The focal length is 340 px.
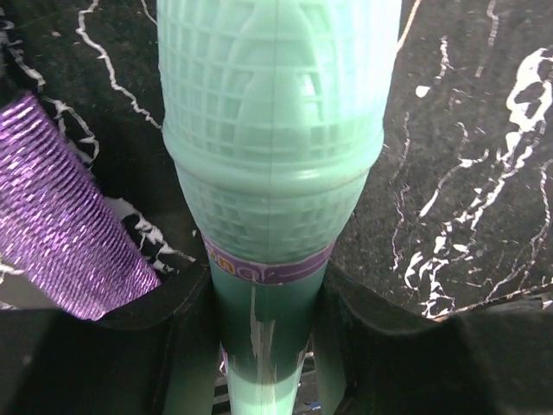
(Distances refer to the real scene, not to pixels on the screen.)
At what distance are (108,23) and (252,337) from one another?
0.383 feet

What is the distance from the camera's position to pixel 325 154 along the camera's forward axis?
2.22 inches

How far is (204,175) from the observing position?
6.2 cm

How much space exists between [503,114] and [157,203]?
182 millimetres

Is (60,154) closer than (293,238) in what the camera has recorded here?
No

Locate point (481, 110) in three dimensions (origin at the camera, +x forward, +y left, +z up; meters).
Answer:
(0.170, -0.107, 0.051)

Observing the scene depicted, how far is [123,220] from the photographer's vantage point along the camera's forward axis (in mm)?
166

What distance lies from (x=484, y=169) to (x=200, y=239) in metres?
0.167

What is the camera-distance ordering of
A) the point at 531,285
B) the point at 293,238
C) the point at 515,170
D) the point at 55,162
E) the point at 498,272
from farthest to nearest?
the point at 531,285
the point at 498,272
the point at 515,170
the point at 55,162
the point at 293,238

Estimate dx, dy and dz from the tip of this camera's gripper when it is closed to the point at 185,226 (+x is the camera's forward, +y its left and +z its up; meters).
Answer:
(0.026, 0.042, 0.010)

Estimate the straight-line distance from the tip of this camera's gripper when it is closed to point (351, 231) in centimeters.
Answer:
7.2

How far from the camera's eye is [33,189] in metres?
0.109

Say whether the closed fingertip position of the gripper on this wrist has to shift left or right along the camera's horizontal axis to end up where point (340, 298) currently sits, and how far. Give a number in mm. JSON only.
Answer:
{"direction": "right", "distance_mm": 20}

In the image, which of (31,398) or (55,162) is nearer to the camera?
(31,398)

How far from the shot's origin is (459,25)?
0.143 m

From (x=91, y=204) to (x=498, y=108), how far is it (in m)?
0.197

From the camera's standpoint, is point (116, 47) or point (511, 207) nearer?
point (116, 47)

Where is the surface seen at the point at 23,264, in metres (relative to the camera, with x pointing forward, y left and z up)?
(0.126, 0.093, -0.021)

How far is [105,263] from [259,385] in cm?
7.7

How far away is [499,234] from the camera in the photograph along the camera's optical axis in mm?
233

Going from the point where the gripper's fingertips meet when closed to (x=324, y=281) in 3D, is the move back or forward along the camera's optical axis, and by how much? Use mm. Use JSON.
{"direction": "back", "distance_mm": 49}

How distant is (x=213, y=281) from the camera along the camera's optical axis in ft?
0.329

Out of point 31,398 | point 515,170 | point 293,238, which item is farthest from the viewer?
point 515,170

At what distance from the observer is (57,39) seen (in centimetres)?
11.8

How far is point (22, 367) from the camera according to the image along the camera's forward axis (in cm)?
3.1

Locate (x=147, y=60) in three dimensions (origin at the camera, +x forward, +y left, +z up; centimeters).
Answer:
(12.7, 4.6, 5.7)

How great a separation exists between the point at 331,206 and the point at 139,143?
10.9cm
